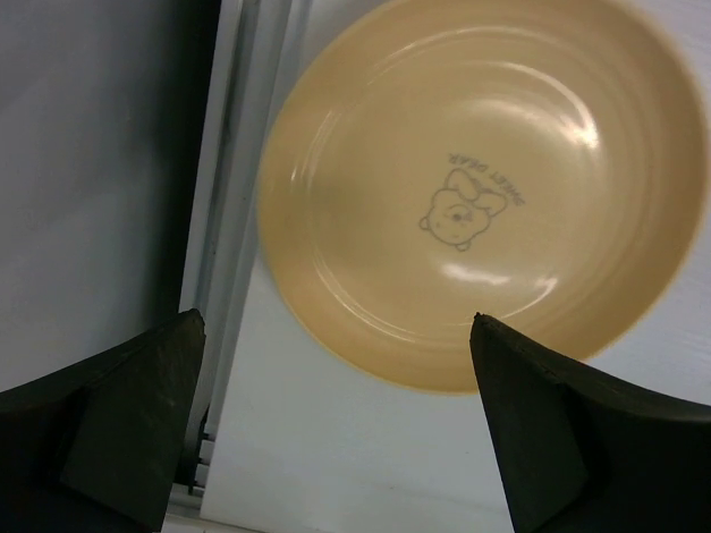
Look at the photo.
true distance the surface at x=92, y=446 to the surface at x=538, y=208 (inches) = 8.0
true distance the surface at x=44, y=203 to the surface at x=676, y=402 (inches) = 9.2
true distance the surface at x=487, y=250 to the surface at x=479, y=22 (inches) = 4.1
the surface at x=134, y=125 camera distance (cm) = 23.3
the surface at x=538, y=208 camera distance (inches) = 8.5
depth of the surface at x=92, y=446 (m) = 0.085
